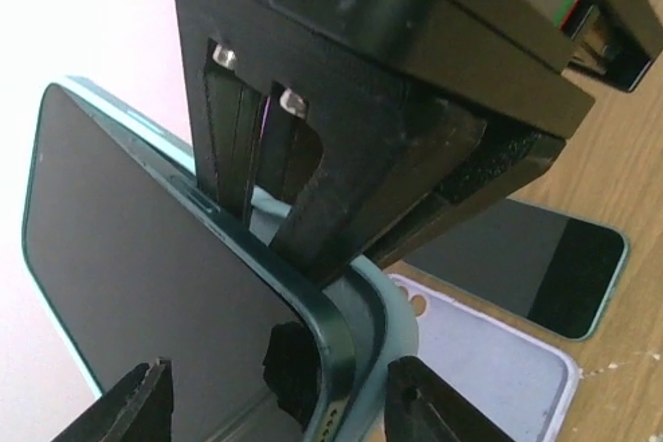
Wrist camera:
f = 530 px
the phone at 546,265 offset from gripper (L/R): right 0.171 metres
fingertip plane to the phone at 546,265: 0.207 metres
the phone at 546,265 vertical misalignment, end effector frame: down 0.103 metres
